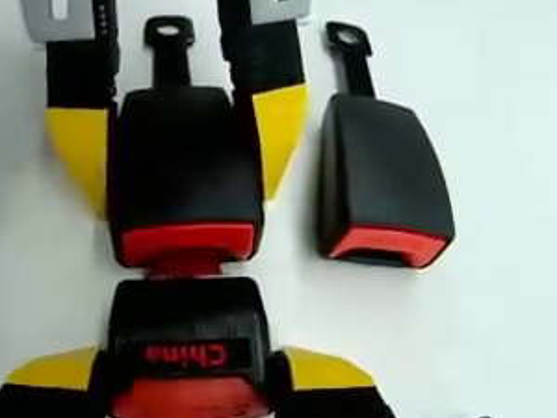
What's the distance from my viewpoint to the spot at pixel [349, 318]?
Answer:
It's about 15.5 centimetres away.
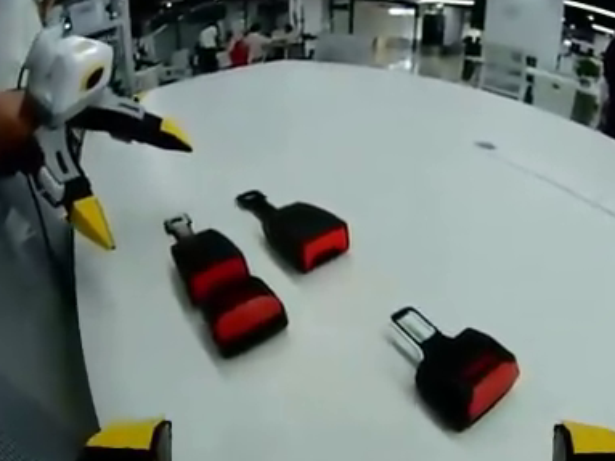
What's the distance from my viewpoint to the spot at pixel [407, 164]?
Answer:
It's about 45.3 centimetres away.
